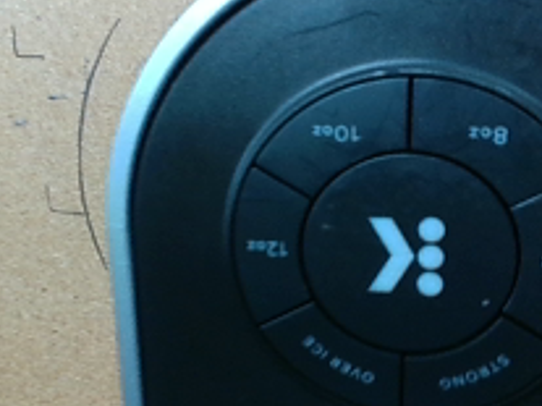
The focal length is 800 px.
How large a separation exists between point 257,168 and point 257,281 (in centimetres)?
2.3

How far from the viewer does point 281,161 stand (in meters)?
0.148

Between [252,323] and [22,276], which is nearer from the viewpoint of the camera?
[252,323]

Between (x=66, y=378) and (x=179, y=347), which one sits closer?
(x=179, y=347)

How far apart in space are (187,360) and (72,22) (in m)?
0.357

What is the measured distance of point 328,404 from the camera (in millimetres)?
161

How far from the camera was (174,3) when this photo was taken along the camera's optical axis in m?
0.460

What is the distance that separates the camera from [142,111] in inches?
6.03

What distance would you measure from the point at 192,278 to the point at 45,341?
16.49 inches

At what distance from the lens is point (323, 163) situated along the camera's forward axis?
0.481ft

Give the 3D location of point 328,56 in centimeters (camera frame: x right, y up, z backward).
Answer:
(1.0, 2.6, -14.2)

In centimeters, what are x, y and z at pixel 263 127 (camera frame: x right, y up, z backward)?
(-0.1, 1.4, -14.8)

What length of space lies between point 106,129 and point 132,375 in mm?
340

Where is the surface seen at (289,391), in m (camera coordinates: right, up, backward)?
(0.004, -0.038, -0.162)

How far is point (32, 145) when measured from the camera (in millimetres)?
507

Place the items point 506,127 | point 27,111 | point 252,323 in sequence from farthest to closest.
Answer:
point 27,111 → point 252,323 → point 506,127

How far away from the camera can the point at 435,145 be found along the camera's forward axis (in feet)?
0.463

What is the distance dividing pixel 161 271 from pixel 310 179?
3.7cm

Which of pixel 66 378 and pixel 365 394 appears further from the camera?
pixel 66 378

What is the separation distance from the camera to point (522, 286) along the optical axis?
0.145m

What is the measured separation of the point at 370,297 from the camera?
151 millimetres

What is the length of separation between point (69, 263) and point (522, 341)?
0.418m

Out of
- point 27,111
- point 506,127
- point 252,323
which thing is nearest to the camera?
point 506,127
